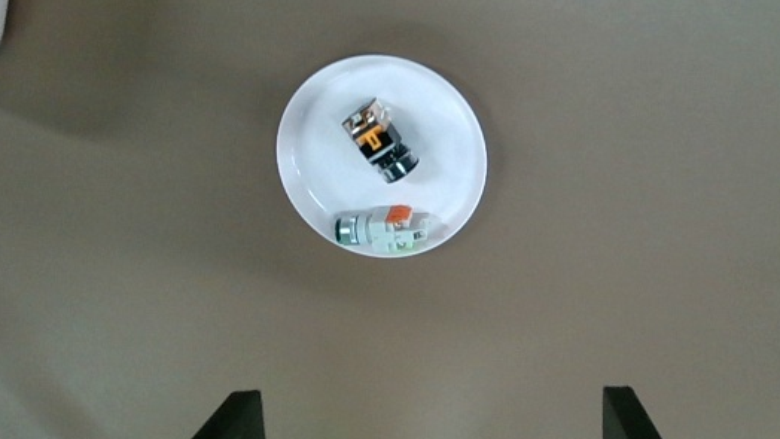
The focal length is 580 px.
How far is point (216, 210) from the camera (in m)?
0.54
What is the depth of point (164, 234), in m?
0.56
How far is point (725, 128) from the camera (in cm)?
49.1
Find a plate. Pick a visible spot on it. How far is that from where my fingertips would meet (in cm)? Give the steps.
Where the fingertips would meet: pixel (433, 399), depth ≈ 16.4 cm
Plate: pixel (448, 152), depth ≈ 50.6 cm
Forward = object depth - fingertip depth = 50.6 - 16.4 = 34.2 cm
Right of the fingertips ≈ -0.9 cm
Down from the fingertips ≈ -9.2 cm
Total distance = √(forward² + right² + down²) = √(34.2² + (-0.9)² + (-9.2)²) = 35.4 cm
